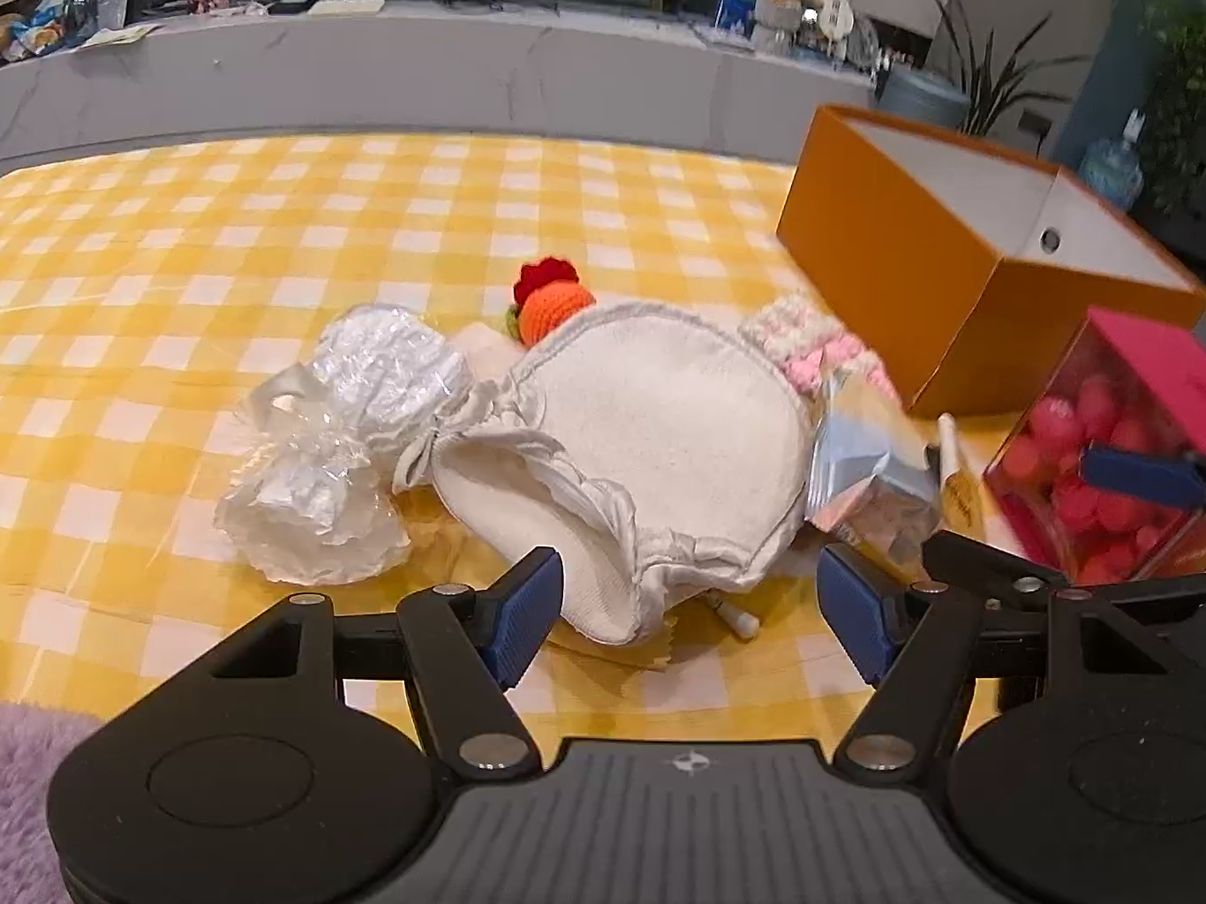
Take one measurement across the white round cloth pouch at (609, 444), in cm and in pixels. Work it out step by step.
Physical size ≈ 12.5 cm
Edges: (514, 367), (766, 571)
Apparent size = sqrt((766 - 514)^2 + (571 - 367)^2) = 324 px
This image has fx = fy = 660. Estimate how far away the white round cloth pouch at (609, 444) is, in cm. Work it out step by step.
Depth = focal length * physical size / apparent size = 660 * 12.5 / 324 = 25.5 cm
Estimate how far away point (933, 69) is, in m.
1.883
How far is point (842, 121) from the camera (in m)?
0.407
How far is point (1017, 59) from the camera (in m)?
1.864
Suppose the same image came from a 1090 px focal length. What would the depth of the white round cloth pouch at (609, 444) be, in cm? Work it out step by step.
Depth = focal length * physical size / apparent size = 1090 * 12.5 / 324 = 42.1 cm
